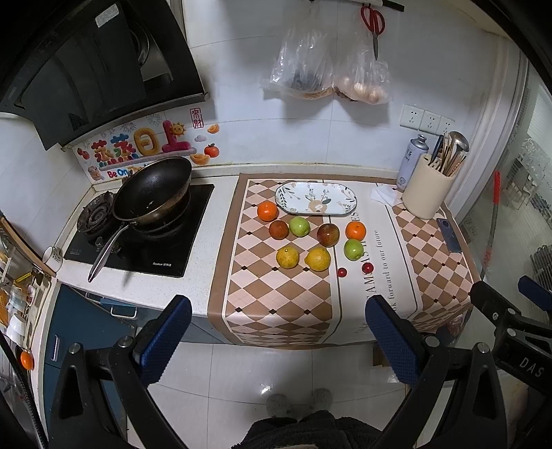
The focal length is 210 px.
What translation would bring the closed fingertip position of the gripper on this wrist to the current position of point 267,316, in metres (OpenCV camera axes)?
(-0.024, 0.165, 0.354)

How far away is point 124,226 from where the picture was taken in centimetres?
50.1

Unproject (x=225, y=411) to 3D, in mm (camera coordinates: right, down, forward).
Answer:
(-294, 1010, 862)

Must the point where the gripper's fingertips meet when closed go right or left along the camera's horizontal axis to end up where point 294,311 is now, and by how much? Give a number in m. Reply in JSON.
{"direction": "right", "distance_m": 0.041}

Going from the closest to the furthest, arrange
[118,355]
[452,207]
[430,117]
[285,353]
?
[118,355], [430,117], [452,207], [285,353]

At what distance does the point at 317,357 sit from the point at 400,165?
3.583 ft

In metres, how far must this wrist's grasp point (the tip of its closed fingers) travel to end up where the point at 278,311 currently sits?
0.392

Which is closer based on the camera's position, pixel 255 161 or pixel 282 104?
pixel 282 104

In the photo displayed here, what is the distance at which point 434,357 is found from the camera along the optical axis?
0.054 meters

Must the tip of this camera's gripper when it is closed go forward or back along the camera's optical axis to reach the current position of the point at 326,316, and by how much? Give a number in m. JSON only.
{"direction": "forward", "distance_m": 0.346}

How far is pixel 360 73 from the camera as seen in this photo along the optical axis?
1.379 feet

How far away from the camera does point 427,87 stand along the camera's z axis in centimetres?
46.5

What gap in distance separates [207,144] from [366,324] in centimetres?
81.6

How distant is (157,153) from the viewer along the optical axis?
0.752 m

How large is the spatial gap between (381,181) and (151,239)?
91.6 centimetres

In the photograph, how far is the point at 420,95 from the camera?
499 mm

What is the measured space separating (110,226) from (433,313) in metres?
1.214

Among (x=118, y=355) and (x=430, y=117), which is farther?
(x=430, y=117)

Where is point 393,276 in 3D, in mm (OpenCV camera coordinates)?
(330, 122, 531)

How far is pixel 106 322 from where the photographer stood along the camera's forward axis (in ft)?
2.882

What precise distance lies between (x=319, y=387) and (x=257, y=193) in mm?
1072

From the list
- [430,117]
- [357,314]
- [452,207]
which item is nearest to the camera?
[357,314]

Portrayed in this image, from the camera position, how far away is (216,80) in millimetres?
531

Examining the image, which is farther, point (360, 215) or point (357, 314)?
point (360, 215)

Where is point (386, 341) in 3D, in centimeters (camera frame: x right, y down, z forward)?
(5.4, 5.2, 8.4)

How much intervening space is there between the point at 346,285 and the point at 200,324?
447 mm

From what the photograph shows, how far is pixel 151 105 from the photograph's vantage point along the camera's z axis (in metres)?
0.504
